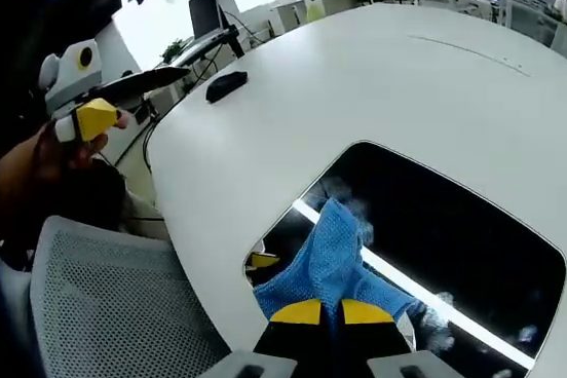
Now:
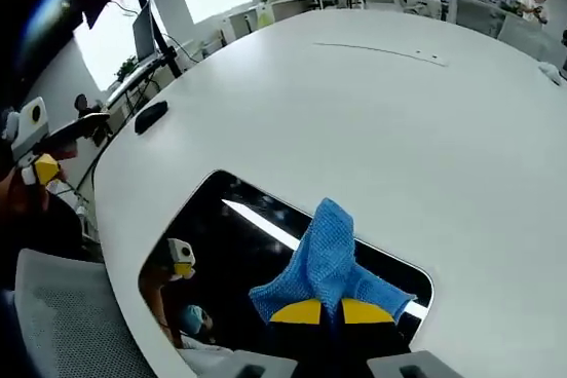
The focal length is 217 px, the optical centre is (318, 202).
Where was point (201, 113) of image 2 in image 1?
[299, 84]
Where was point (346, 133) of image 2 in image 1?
[477, 125]
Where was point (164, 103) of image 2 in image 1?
[242, 73]
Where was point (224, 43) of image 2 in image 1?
[272, 32]
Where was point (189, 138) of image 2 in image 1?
[292, 107]
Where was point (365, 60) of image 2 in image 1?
[460, 59]
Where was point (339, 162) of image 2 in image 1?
[481, 152]
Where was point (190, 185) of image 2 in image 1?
[313, 155]
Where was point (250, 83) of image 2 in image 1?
[350, 63]
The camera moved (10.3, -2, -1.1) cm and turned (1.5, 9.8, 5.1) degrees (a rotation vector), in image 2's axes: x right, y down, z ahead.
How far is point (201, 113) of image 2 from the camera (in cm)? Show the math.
Match in image 1: (299, 84)
Lens distortion: too large to triangulate
Estimated depth ≈ 31.2 cm
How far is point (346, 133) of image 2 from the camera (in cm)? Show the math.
Match in image 1: (477, 125)
Lens distortion: too large to triangulate
Estimated depth ≈ 21.7 cm
